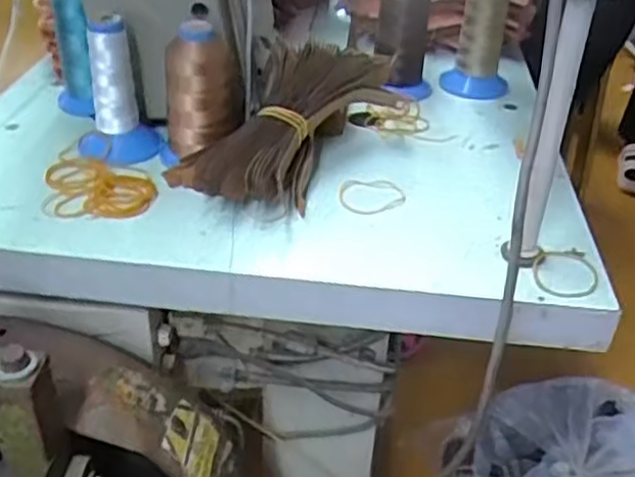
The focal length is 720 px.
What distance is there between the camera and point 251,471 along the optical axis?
758 millimetres

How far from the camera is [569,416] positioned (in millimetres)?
1108

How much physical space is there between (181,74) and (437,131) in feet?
0.821

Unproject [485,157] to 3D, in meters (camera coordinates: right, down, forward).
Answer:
(0.149, -0.073, 0.644)

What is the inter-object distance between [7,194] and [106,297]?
122 millimetres

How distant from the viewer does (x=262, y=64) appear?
0.647 metres

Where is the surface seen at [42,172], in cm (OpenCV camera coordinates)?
(-22.2, -5.3, 57.1)

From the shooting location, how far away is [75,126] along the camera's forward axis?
0.627m

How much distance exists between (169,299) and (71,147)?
186 mm

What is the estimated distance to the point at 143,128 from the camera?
609 millimetres

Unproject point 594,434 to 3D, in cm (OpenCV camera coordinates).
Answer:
(39.4, 27.8, 103.2)

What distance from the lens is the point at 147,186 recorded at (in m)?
0.553

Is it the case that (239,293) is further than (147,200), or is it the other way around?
(147,200)

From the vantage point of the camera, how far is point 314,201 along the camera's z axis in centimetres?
55.4

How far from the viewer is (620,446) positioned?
3.285 feet

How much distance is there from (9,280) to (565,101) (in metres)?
0.395

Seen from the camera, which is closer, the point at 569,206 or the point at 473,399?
the point at 569,206

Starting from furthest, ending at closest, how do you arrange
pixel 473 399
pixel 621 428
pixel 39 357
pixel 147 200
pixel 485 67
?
pixel 473 399, pixel 621 428, pixel 485 67, pixel 147 200, pixel 39 357

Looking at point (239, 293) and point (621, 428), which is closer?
point (239, 293)

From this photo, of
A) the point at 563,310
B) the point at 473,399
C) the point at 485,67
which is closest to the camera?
the point at 563,310

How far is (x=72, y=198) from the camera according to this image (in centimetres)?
53.5

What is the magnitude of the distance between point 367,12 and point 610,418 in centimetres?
68.7

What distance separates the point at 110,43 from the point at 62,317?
21.4cm
